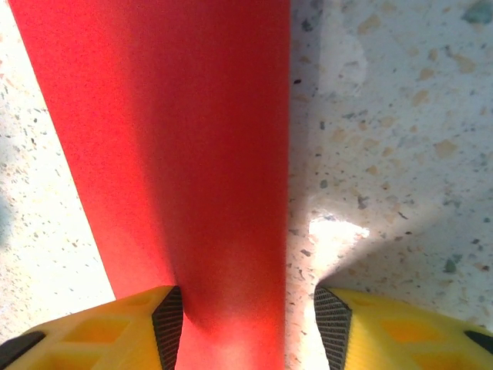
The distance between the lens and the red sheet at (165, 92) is 3 in.
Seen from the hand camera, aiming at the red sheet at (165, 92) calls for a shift up.
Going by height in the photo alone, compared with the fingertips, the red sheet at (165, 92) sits higher.
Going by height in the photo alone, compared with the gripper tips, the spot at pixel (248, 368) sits lower.
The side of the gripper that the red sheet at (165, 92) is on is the left.
